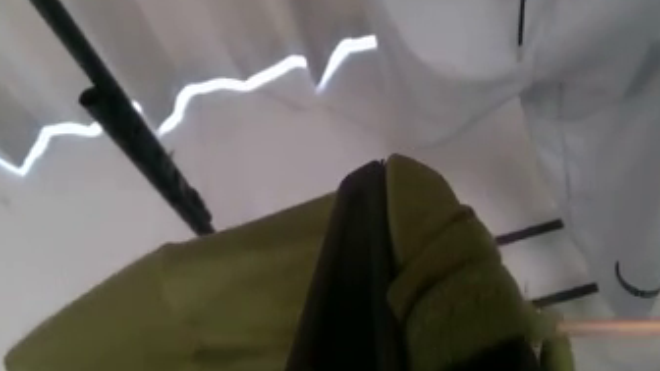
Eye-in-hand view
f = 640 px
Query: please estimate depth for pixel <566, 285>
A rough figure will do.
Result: 119 cm
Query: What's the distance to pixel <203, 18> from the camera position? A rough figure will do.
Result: 146 cm
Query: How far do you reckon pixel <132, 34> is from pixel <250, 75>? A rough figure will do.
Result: 31 cm
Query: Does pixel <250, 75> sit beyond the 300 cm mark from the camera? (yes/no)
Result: no
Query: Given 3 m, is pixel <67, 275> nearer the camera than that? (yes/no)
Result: yes
